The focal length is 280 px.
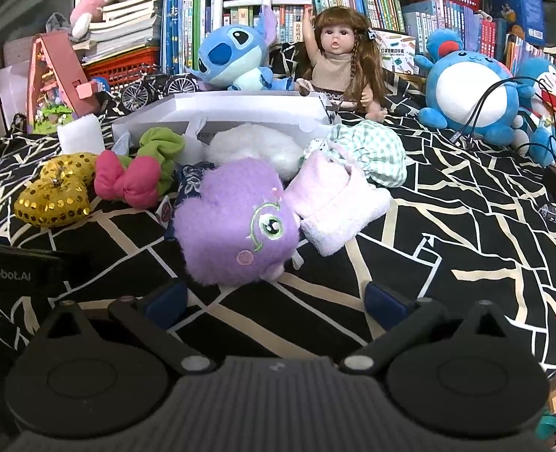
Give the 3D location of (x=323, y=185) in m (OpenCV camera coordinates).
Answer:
(0.029, -0.026, 0.177)

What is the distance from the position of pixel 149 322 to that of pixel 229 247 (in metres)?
0.076

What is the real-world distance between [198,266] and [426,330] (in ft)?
0.388

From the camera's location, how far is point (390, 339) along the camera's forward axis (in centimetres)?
6.6

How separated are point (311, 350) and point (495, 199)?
0.910 feet

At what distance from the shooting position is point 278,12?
19.79 inches

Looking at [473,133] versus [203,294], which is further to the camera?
[473,133]

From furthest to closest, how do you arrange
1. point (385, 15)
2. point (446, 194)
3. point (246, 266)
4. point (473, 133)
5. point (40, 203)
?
1. point (385, 15)
2. point (473, 133)
3. point (446, 194)
4. point (40, 203)
5. point (246, 266)

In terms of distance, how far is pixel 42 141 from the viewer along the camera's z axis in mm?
403

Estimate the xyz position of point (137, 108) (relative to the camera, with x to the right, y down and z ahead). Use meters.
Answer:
(-0.320, -0.266, 0.540)

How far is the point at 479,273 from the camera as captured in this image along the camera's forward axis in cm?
16.3

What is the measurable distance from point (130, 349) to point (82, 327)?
2.0 centimetres

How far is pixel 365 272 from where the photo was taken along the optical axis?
17.1cm

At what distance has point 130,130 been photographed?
0.314 metres

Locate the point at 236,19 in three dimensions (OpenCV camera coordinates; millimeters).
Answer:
(-96, -472, 512)

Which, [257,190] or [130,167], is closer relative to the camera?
[257,190]

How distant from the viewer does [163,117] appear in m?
0.456

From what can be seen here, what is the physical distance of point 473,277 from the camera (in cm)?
16.1

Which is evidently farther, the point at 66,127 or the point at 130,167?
the point at 66,127

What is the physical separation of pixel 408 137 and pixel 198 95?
0.390m

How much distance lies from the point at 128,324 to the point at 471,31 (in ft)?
2.791

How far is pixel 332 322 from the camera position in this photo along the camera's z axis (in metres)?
0.141

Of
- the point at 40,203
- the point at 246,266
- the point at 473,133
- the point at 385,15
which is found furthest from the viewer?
the point at 385,15
